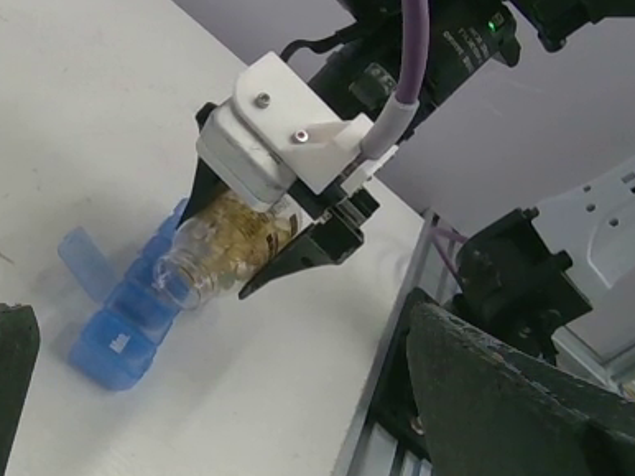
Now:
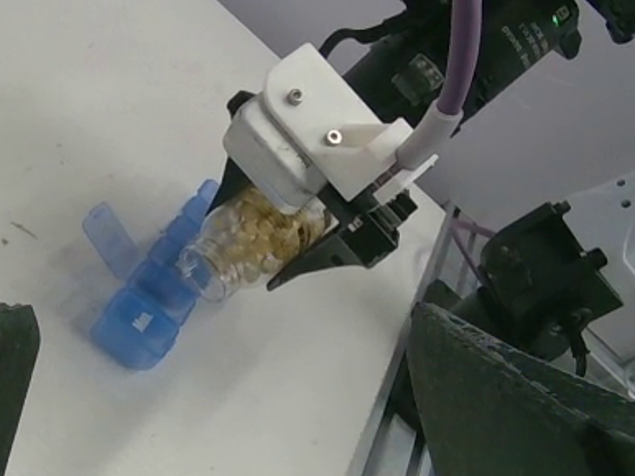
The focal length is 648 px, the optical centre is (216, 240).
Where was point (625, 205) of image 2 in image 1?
[590, 208]
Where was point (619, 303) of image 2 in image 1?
[588, 306]
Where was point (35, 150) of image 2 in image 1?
[11, 176]
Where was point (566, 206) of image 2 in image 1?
[535, 212]
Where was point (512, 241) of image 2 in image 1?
[483, 245]
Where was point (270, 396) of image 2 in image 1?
[250, 410]
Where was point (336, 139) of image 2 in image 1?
moved
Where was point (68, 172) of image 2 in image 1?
[44, 196]
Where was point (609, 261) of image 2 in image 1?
[574, 262]
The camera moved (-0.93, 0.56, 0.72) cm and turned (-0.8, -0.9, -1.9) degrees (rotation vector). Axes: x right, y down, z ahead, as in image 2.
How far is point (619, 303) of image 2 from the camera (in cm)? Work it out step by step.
In image 1: (588, 306)
Lens distortion: small
With the camera's turn undone = (588, 306) rotated by (0.8, 0.9, 1.9) degrees = (599, 310)
Disparity in x = 599 - 619 = -20 px
Pixels from centre = 599 - 216 = 383 px
Depth = (focal length · move right - pixels from centre · move ahead) / disparity = (648 · (-0.93) - 383 · 0.72) / (-20) = (-602.64 - 275.76) / (-20) = -878.4 / (-20) = 43.9 cm
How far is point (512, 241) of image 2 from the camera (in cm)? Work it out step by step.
In image 1: (483, 245)
Lens distortion: small
With the camera's turn undone = (483, 245) rotated by (0.8, 0.9, 1.9) degrees = (495, 245)
Disparity in x = 495 - 512 = -17 px
Pixels from centre = 495 - 216 = 279 px
Depth = (focal length · move right - pixels from centre · move ahead) / disparity = (648 · (-0.93) - 279 · 0.72) / (-17) = (-602.64 - 200.88) / (-17) = -803.52 / (-17) = 47.3 cm
